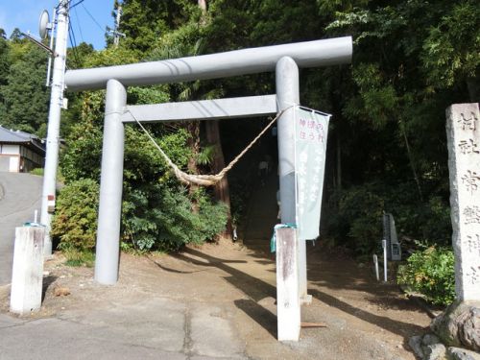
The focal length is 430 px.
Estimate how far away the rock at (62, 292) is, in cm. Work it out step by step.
Edges: (53, 292), (69, 291)
Real span ≈ 25.4 cm
Span in pixels = √((69 − 53)² + (292 − 291)²) = 16 px
Distance from the camera = focal length × real span / span in pixels = 430 × 25.4 / 16 = 682.6 cm
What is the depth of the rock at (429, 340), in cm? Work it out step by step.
Edges: (422, 342), (438, 338)
Real span ≈ 18.2 cm
Span in pixels = √((438 − 422)² + (342 − 338)²) = 16 px
Distance from the camera = focal length × real span / span in pixels = 430 × 18.2 / 16 = 489.1 cm
